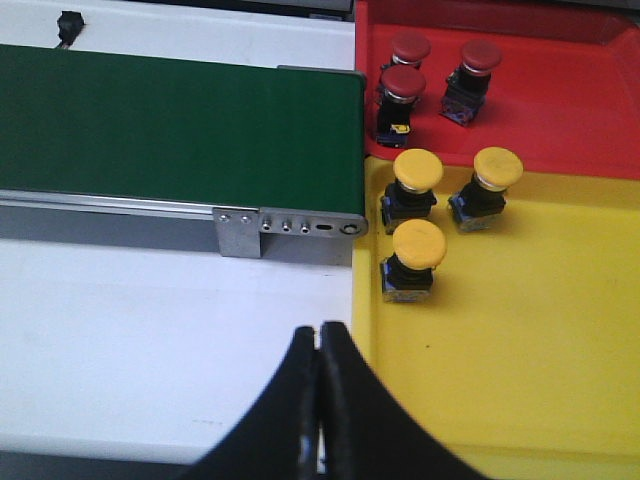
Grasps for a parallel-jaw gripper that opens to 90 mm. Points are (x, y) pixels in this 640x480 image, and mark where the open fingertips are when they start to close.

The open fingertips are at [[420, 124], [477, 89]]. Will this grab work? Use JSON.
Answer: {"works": false, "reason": "finger_hits_object"}

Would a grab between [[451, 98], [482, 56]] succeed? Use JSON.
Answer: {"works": true}

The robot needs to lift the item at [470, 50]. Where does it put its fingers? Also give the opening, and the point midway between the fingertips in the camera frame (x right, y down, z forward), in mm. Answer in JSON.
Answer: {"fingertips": [[442, 69], [501, 87]], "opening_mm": 58, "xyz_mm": [148, -143, 473]}

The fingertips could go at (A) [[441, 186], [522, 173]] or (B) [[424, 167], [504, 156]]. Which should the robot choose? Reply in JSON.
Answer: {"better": "A", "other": "slips"}

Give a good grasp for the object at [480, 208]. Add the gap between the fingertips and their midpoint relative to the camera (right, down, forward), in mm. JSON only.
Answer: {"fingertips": [[452, 172], [520, 204]], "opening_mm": 58, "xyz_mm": [138, -33, 404]}

